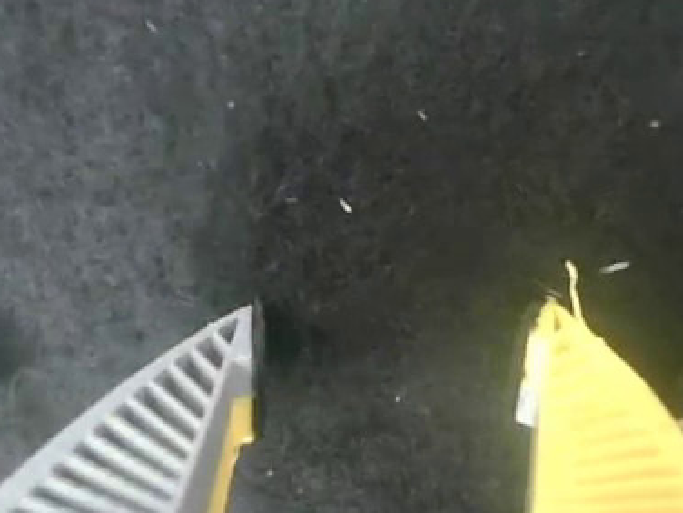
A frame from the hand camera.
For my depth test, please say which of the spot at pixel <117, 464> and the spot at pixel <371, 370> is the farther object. the spot at pixel <371, 370>
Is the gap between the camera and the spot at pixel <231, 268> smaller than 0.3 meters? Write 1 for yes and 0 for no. 1
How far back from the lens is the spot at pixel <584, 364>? 0.108 meters
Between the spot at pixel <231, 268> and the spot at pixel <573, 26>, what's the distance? 0.057 meters
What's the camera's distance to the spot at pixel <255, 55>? 0.108 meters
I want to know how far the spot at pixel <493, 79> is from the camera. 0.109 meters
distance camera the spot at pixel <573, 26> 0.106 meters
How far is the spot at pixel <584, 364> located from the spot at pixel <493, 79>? 0.039 meters
